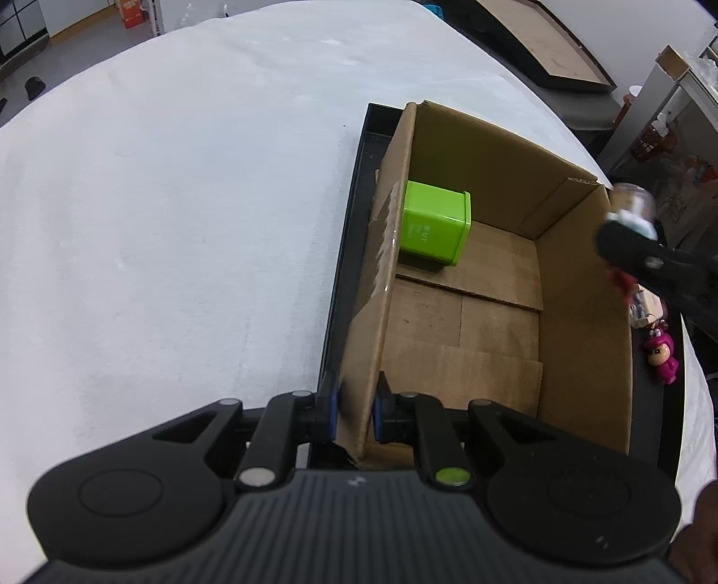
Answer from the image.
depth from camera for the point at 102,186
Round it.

Looks like 24 centimetres.

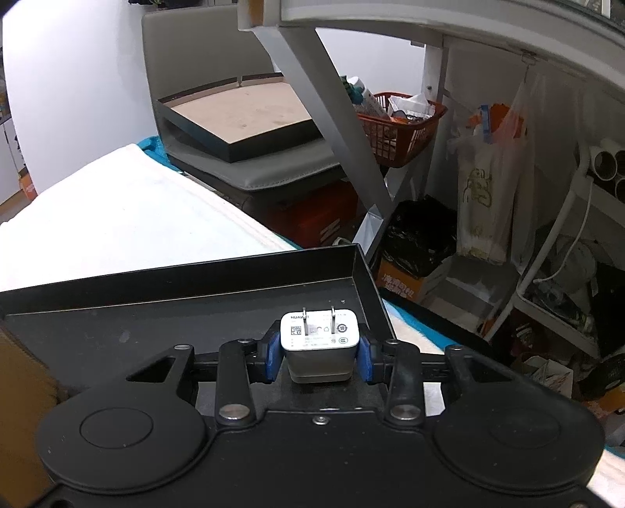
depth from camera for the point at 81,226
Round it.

Looks like 30 centimetres.

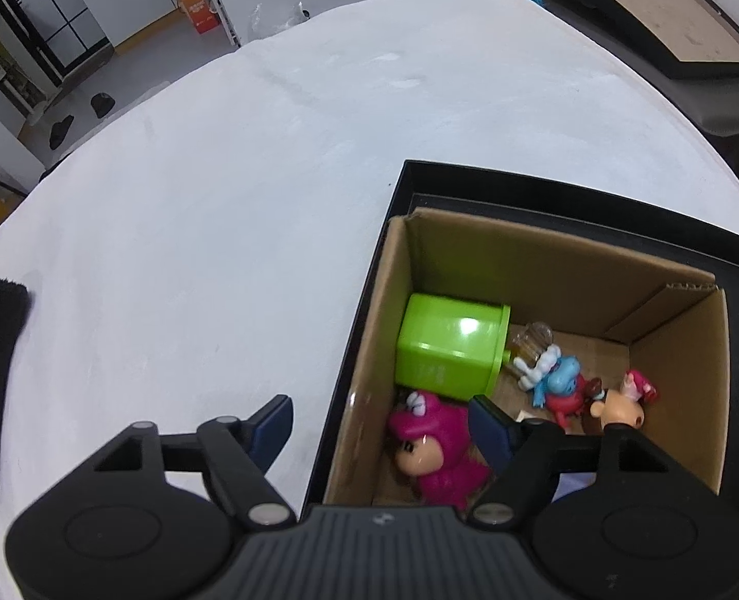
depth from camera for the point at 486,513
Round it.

Looks like 6 centimetres.

